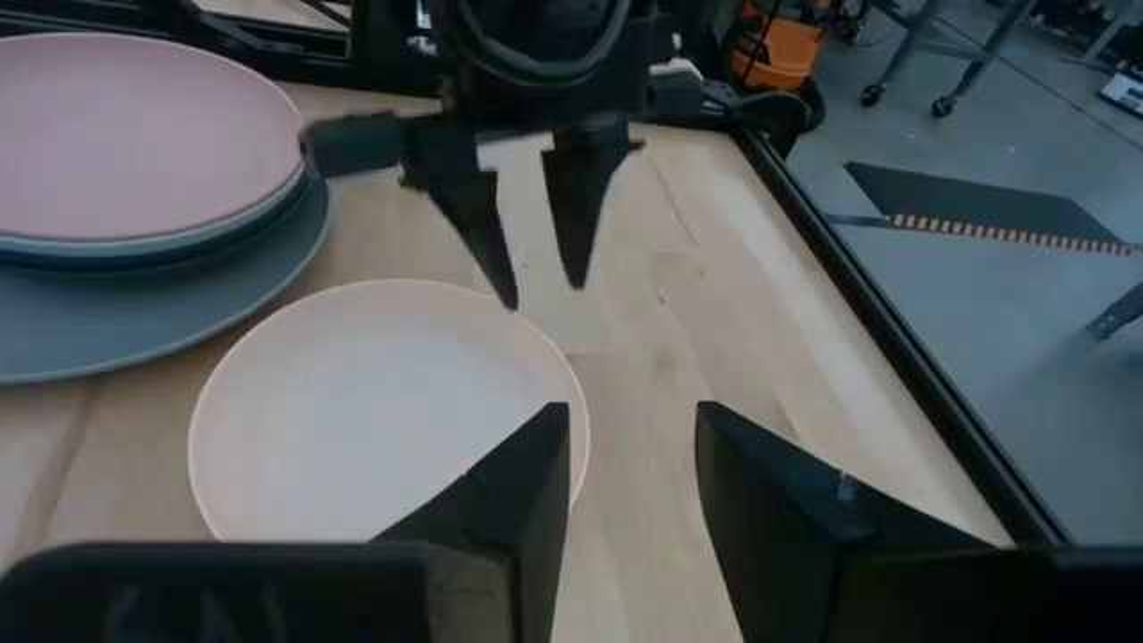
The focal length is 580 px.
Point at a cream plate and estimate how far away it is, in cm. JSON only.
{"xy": [386, 377], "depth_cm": 29.6}
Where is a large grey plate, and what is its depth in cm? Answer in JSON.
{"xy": [90, 322], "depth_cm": 27.3}
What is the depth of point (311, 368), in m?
0.288
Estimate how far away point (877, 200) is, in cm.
228.5
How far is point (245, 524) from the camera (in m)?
0.234
